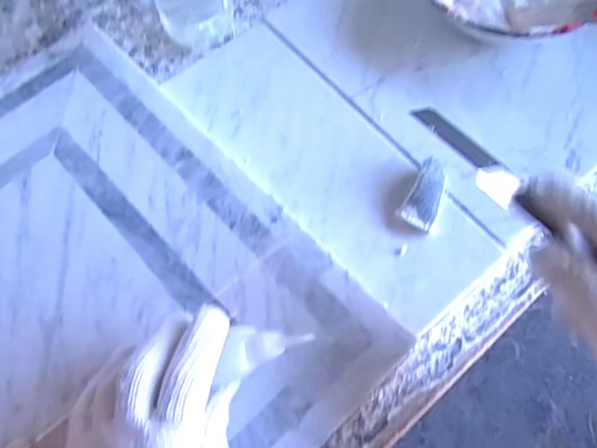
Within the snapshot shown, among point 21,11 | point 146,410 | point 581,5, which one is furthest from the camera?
point 21,11

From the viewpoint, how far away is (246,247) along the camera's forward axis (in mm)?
377

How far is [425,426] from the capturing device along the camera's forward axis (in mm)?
1061

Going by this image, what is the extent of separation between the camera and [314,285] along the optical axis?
36.2cm

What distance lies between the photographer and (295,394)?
0.336 metres

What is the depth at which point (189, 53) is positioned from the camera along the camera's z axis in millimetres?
484

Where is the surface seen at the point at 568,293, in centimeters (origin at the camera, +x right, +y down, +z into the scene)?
(13.6, 3.5, 25.5)

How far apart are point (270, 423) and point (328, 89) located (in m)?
0.270

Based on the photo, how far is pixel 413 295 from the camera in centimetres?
36.7

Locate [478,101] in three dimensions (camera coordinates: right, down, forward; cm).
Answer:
(15.4, -10.5, 42.8)

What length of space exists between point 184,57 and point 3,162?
17.7 centimetres

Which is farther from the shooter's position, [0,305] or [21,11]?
[21,11]

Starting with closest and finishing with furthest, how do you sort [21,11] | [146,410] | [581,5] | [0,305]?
[146,410]
[0,305]
[581,5]
[21,11]

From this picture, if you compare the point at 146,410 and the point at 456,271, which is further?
the point at 456,271

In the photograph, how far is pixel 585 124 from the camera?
412mm

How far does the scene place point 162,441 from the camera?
10.30 inches

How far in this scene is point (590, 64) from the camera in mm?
438

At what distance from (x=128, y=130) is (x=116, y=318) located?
0.507 feet

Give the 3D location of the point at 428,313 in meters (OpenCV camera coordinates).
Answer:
(0.092, 0.062, 0.361)

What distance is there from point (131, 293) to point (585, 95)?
1.305ft

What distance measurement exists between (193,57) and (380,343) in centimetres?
31.2

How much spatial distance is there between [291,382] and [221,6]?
0.325 meters
